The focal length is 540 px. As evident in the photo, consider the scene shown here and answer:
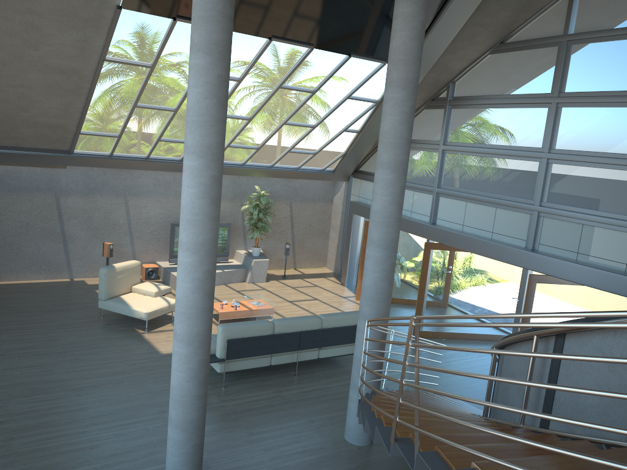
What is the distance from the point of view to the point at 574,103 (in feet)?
28.0

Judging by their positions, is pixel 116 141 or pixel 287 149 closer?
pixel 116 141

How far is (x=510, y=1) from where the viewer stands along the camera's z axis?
28.4ft

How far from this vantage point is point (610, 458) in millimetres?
2738

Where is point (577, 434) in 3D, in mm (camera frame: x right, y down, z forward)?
(1651, 1252, 3401)

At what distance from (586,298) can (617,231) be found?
140 cm

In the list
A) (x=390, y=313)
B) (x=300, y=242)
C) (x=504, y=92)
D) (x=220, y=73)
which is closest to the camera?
(x=220, y=73)

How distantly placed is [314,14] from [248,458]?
245 inches

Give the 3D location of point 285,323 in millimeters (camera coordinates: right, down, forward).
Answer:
(-444, 1379, 8463)

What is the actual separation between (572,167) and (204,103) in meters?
6.26

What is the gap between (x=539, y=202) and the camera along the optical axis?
904 centimetres

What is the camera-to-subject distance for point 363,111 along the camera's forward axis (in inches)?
451

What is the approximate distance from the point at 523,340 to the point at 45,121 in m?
9.07

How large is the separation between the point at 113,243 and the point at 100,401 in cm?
647

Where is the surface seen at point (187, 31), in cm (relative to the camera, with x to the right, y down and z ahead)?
(-187, -301, 803)

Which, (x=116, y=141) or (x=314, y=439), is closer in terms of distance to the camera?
(x=314, y=439)

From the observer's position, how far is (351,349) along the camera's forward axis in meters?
9.27

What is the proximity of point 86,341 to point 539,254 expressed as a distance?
25.1ft

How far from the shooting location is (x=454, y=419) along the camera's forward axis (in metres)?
2.55

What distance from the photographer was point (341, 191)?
51.5 ft

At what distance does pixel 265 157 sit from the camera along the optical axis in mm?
12960

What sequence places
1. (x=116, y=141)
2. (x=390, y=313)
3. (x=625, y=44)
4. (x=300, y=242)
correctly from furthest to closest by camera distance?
(x=300, y=242)
(x=390, y=313)
(x=116, y=141)
(x=625, y=44)

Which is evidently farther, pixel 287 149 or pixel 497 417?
pixel 287 149
